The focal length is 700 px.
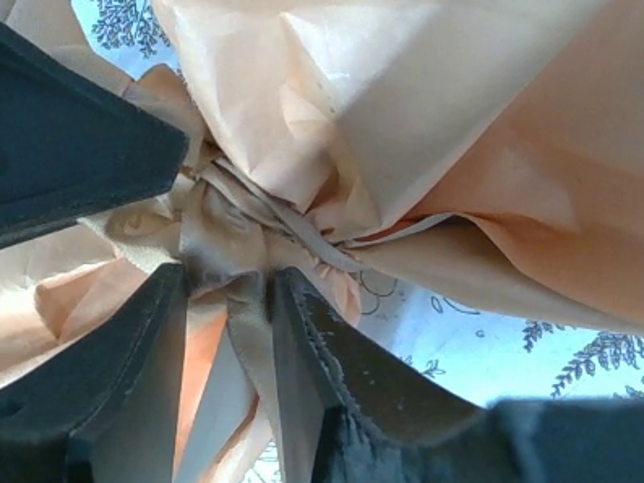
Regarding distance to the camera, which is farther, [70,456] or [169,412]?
[169,412]

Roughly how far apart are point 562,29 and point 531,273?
0.199 ft

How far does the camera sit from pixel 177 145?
13.7 centimetres

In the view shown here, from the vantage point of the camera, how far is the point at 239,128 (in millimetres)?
134

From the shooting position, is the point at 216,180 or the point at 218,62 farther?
the point at 216,180

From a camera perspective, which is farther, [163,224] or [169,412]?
[163,224]

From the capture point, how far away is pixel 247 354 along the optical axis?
0.517 feet

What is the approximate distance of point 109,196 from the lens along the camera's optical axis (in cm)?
12.7

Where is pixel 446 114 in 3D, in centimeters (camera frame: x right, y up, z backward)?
(2.0, 2.1, -11.5)

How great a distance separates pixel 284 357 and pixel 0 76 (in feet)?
0.237

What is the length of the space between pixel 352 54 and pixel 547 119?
35mm

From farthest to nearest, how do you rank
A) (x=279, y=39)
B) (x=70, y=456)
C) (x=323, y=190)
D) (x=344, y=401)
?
1. (x=323, y=190)
2. (x=279, y=39)
3. (x=344, y=401)
4. (x=70, y=456)

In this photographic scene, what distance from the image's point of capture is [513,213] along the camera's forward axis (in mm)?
148

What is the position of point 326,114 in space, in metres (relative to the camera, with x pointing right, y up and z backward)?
(0.000, 0.023, -0.129)

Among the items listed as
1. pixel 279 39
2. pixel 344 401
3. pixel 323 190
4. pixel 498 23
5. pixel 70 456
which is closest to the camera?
pixel 70 456

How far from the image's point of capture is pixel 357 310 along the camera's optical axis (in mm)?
191

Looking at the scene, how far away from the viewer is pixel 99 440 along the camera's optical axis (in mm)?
59

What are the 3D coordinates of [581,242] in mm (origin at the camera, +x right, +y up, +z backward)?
(51, 0, -146)

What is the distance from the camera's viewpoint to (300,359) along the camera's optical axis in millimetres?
97

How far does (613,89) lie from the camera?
0.363 ft

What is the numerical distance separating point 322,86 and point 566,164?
0.047 meters

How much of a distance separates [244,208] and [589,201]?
2.72 inches

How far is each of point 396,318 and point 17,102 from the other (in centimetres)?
11.3
